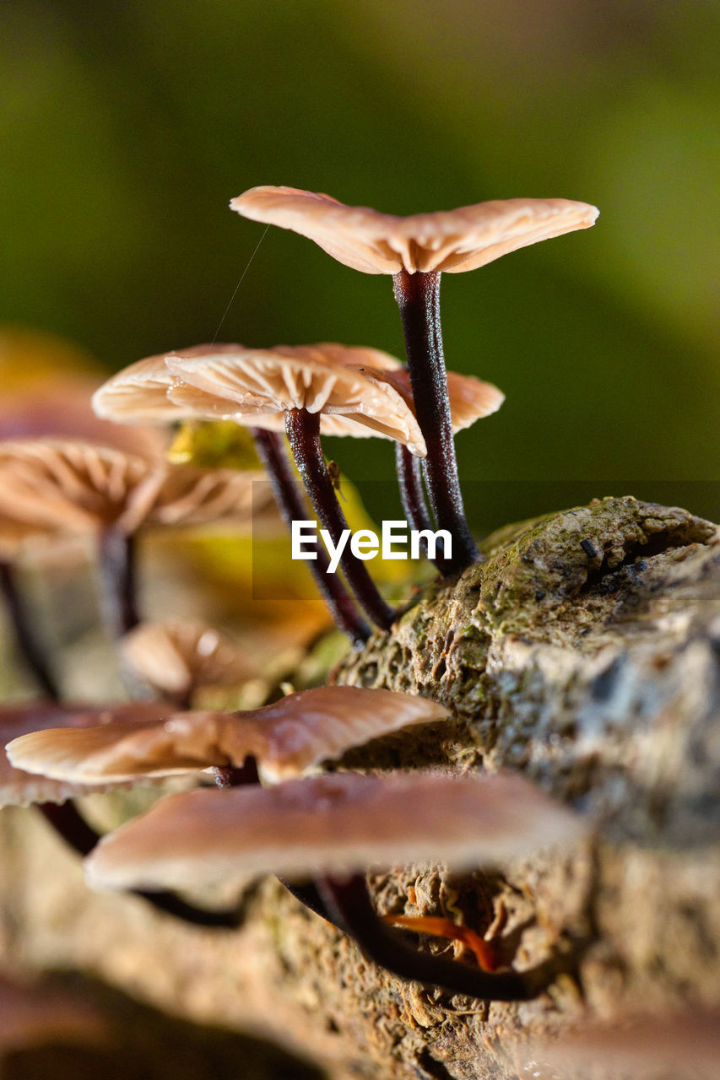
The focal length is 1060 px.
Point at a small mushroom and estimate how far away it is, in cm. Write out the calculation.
Location: (345, 851)
Opposite edges: (107, 838), (574, 838)
Span in pixels = 574 - 107 = 467 px
Physical span ≈ 2.5 cm
Depth = focal length * physical span / span in pixels = 1060 * 2.5 / 467 = 5.7 cm
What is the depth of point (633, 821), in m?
0.060
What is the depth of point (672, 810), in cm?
5.8
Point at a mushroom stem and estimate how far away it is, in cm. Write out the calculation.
Location: (434, 408)
Opposite edges: (412, 274), (459, 570)
Span in pixels = sqrt((459 - 412)^2 + (570 - 274)^2) = 300 px
Physical span ≈ 2.2 cm
Depth = focal length * physical span / span in pixels = 1060 * 2.2 / 300 = 7.8 cm
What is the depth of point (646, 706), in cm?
6.1
